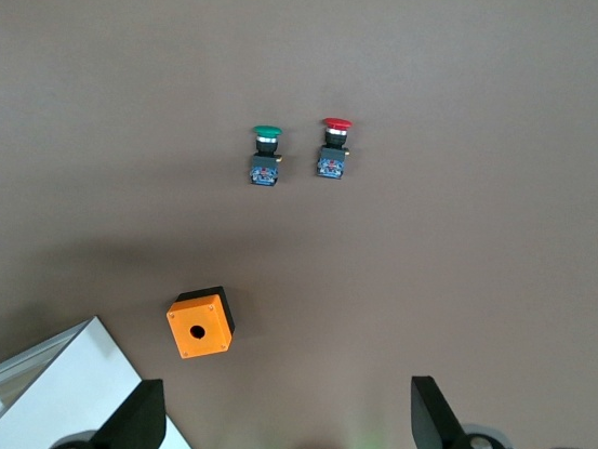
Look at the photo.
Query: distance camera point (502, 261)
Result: About 62.4 cm
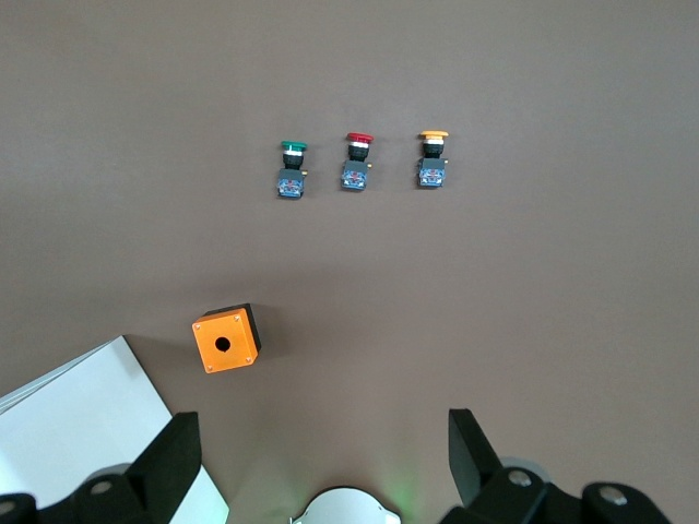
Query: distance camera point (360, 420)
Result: About 69.4 cm
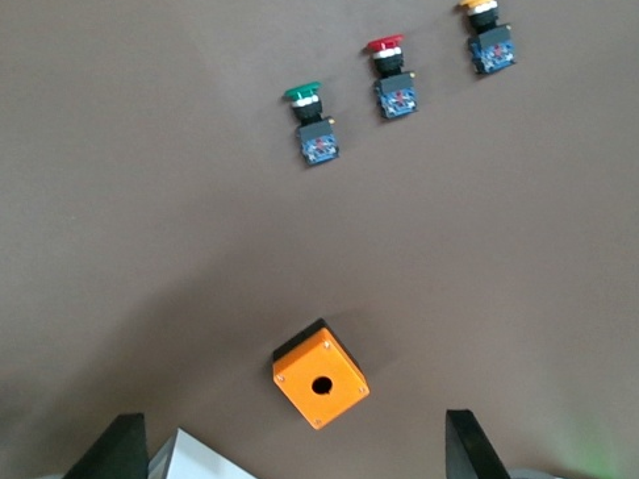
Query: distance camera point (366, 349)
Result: About 59.5 cm
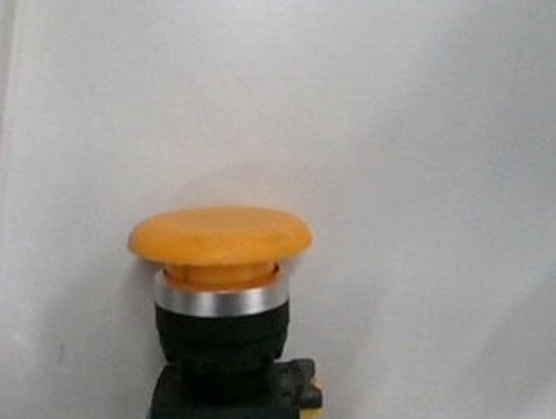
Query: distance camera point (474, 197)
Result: About 17.2 cm
